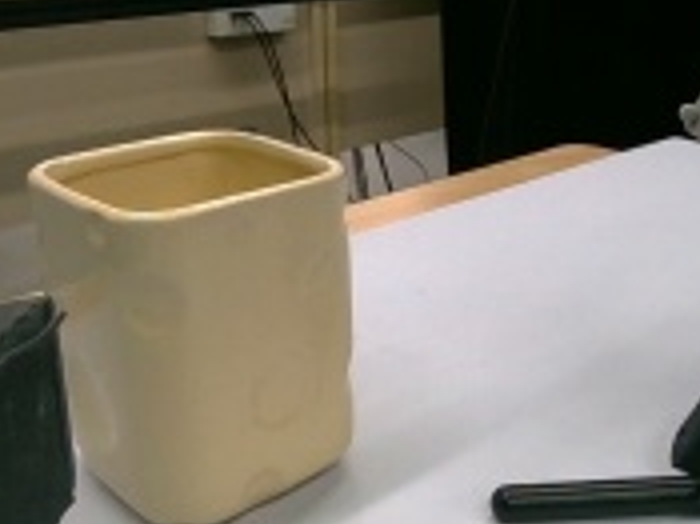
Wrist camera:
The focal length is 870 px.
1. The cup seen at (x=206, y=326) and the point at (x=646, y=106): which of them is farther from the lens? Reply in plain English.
The point at (x=646, y=106) is further.
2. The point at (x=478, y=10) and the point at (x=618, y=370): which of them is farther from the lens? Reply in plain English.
The point at (x=478, y=10) is further.
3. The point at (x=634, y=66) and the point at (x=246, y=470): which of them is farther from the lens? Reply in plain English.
The point at (x=634, y=66) is further.
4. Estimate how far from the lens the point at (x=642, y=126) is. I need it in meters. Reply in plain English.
That's 1.66 m.
